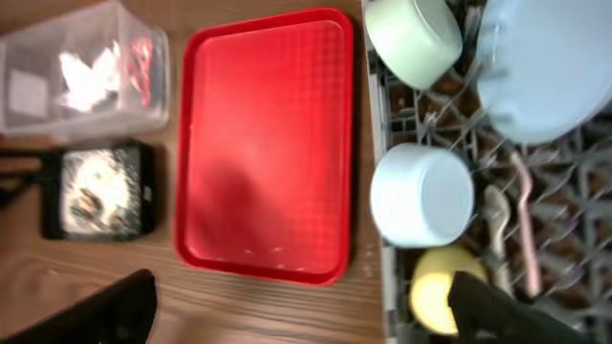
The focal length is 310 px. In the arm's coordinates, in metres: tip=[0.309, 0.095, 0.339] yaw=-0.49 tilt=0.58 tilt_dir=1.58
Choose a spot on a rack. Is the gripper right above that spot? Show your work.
Rack: at (574, 238)
Going straight down, the gripper lands at: (373, 220)
Offset right in the image ≈ 0.209 m
Offset up in the image ≈ -0.022 m
Image right, in the arm's axes = (cos(yaw), sin(yaw)) = (cos(-0.49), sin(-0.49)) = (0.882, -0.471)
Image up, in the arm's axes = (-sin(yaw), cos(yaw)) = (0.471, 0.882)
Move = offset right · image right + offset up · image up = 0.209 · (0.882, -0.471) + (-0.022) · (0.471, 0.882) = (0.174, -0.118) m
Target = tip + move = (0.309, 0.095) + (0.174, -0.118) = (0.483, -0.023) m
Distance to move = √(0.174² + (-0.118)²) = 0.210 m
Lined up (within 0.02 m)? 0.210 ≥ 0.02, so no
